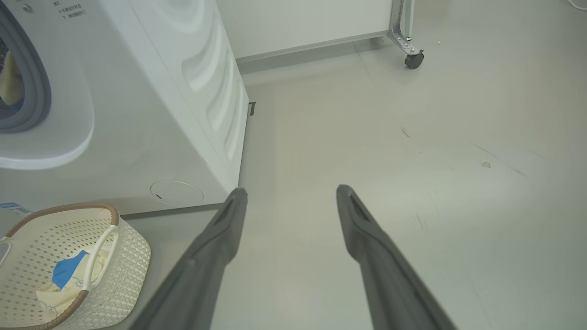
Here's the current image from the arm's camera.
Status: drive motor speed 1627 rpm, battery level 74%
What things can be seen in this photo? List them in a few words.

Washing machine, laundry basket, cloths, caster wheel, gripper fingers, floor

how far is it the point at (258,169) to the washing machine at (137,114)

Looks like 0.334 m.

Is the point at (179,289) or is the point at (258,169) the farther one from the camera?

The farther one is the point at (258,169).

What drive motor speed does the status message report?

The drive motor speed is reported as 1627 rpm.

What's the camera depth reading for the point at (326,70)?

That's 0.883 m.

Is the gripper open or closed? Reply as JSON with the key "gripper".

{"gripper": "open"}

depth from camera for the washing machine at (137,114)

The camera is 0.336 m from the washing machine at (137,114).

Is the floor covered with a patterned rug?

No, the floor is plain and bare.

